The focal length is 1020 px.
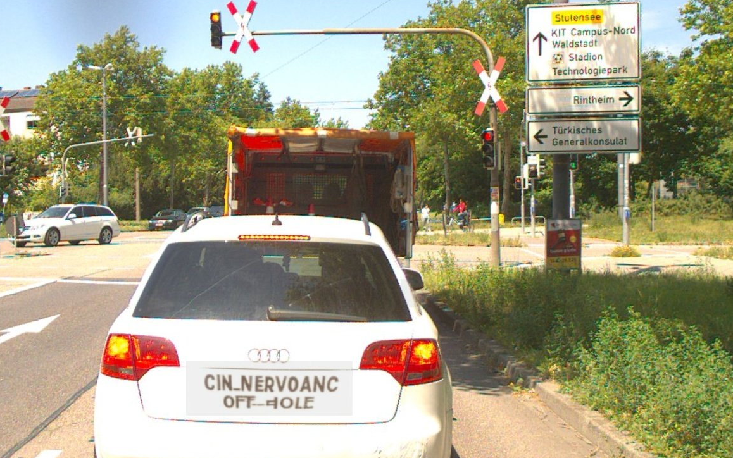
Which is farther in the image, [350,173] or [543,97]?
[543,97]

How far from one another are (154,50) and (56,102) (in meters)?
8.81

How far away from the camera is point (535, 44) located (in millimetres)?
18764

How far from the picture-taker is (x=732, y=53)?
51.5m

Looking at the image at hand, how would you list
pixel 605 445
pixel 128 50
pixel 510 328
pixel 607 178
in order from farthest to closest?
pixel 128 50
pixel 607 178
pixel 510 328
pixel 605 445

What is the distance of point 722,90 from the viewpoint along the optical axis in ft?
179

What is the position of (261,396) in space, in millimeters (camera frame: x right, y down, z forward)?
(-430, 652, 4158)

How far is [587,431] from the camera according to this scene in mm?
7065

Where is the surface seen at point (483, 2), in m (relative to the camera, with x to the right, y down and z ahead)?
(7.13, -13.18, 62.59)

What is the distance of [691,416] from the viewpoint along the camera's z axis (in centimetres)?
600

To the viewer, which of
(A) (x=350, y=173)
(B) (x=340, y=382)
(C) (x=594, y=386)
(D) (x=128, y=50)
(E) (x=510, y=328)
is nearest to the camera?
(B) (x=340, y=382)

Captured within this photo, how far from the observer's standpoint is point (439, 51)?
71314 mm

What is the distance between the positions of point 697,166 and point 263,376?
204 ft

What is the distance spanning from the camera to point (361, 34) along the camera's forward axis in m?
24.7

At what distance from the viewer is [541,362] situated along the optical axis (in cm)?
915

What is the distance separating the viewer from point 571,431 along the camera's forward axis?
737 centimetres

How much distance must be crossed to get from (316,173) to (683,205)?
50.9m

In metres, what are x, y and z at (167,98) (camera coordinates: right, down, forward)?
(-15.18, -9.50, 76.86)

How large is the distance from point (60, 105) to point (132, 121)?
567 centimetres

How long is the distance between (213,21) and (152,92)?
173 feet

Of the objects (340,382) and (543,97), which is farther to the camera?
(543,97)

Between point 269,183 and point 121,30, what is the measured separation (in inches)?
2529

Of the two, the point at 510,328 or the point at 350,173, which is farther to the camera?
the point at 350,173
